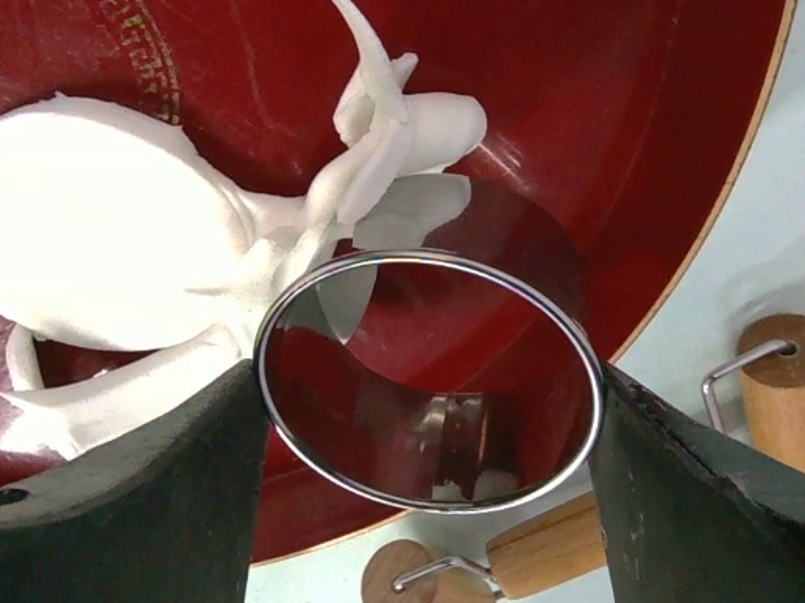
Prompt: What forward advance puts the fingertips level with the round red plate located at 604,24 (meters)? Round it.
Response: About 0.05 meters.

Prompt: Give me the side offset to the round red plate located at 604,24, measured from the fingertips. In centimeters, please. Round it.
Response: Approximately 4 centimeters right.

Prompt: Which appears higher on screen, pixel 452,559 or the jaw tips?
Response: The jaw tips are higher in the frame.

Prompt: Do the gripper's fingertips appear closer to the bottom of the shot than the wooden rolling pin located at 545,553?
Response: No.

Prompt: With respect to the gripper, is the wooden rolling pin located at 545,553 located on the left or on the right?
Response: Right, as far as I can tell.

